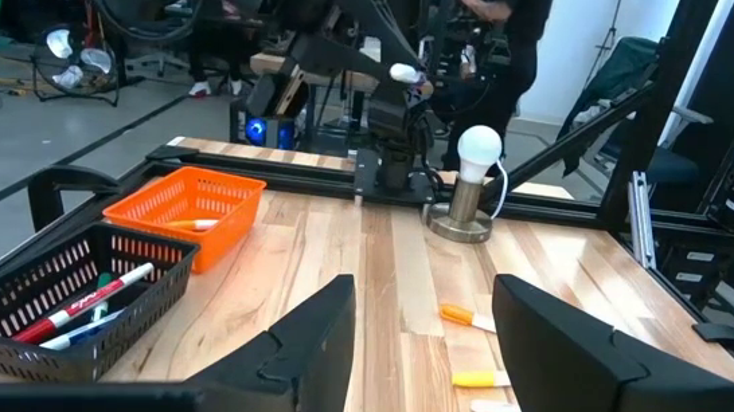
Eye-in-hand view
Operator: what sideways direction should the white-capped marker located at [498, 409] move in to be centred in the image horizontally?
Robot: Left.
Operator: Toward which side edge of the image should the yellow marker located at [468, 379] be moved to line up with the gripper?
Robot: Left.
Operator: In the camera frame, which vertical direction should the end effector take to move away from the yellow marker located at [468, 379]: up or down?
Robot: Up.
